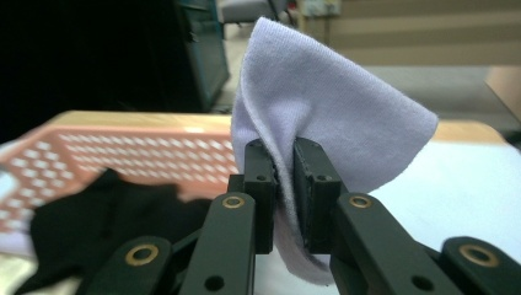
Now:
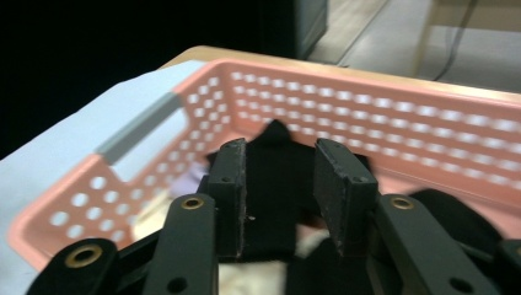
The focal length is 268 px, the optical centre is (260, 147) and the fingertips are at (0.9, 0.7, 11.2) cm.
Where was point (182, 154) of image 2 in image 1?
[12, 211]
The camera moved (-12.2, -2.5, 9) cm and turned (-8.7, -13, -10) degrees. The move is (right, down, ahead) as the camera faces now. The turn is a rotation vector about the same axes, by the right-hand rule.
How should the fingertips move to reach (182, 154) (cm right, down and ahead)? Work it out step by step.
In image 1: (12, 211)
Lens distortion: small
Corrected for the turn = (12, 211) rotated by (8.7, 13, 10) degrees = (106, 131)
Parallax in x = 106 - 182 = -76 px
Pixels from centre = 106 - 260 = -154 px
Depth = (focal length · move right - pixels from centre · move ahead) / parallax = (268 · (-12.2) - (-154) · 9) / (-76) = (-3269.6 - (-1386)) / (-76) = -1883.6 / (-76) = 24.8 cm
Right of the camera = (x - centre x) · depth / focal length = (182 - 260) · 24.8 / 268 = -7.2 cm
Down from the camera = (y - centre y) · depth / focal length = (154 - 147) · 24.8 / 268 = 0.6 cm
From the fingertips = (right, down, depth) - fingertips = (-7.2, 0.6, 24.8) - (0.9, 0.7, 11.2) = (-8.1, -0.1, 13.6) cm
Between the fingers? no
